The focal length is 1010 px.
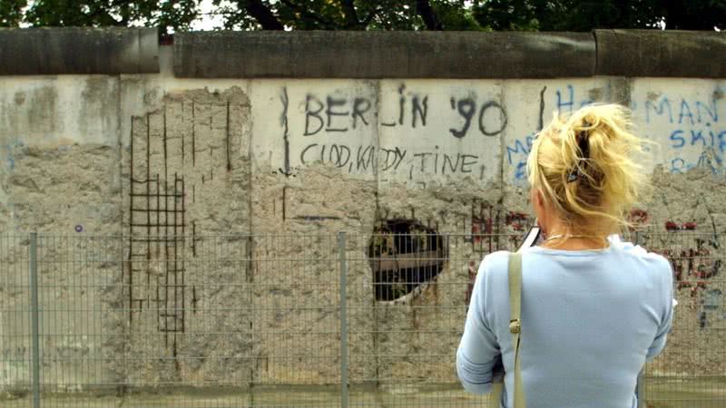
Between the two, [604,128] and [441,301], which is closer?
[604,128]

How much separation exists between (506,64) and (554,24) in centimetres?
838

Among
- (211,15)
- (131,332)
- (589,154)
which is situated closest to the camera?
(589,154)

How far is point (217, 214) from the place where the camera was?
25.9 feet

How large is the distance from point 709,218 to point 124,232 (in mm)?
4698

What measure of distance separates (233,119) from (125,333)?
6.06 ft

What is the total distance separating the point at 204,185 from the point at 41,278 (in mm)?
1424

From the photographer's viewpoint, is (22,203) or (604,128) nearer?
(604,128)

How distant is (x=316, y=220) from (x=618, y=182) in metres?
5.74

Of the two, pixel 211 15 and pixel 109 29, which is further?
pixel 211 15

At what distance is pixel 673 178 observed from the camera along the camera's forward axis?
8.26m

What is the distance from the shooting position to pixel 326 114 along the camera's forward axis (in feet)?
26.2

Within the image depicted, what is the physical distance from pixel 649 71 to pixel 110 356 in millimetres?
4810

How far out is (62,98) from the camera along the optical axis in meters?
7.88

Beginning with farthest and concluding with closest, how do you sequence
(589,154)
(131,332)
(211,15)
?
(211,15) > (131,332) > (589,154)

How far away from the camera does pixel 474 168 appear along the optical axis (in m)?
8.10

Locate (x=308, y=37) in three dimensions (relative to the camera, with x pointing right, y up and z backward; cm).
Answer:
(-43, 130, -788)

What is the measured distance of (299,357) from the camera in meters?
7.44

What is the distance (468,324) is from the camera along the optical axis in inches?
93.4

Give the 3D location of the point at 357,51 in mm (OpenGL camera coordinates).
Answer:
(-46, 1193, -7883)

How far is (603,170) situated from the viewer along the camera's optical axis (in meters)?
2.29

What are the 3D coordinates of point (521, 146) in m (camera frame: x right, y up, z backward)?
(1.27, 0.46, -8.12)

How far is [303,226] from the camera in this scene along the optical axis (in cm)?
796
